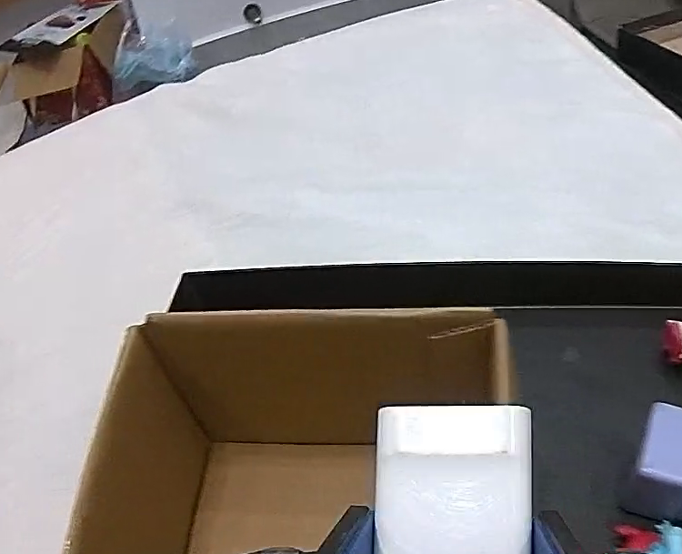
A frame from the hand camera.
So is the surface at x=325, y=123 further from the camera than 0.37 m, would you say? Yes
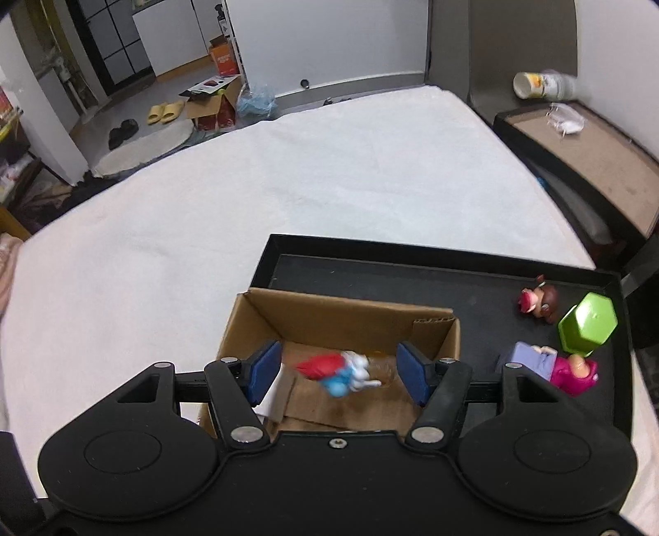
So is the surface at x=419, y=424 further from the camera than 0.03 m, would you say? Yes
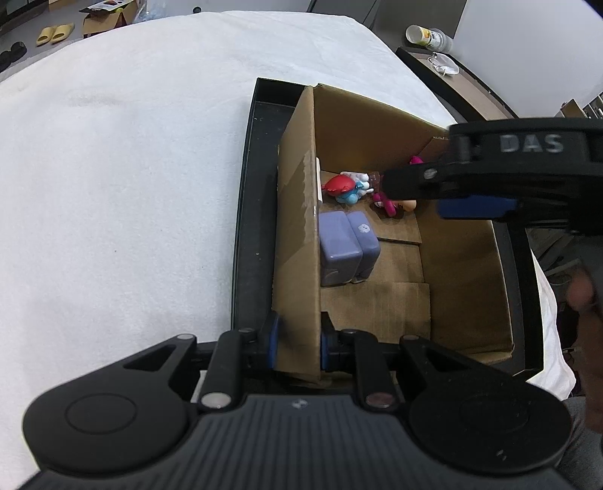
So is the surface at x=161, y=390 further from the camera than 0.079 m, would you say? No
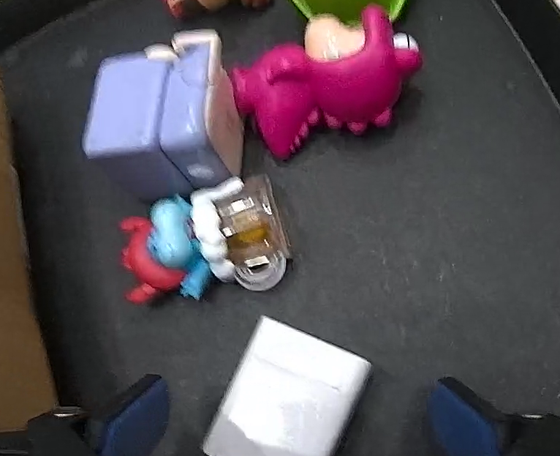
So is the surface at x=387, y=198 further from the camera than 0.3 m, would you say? No
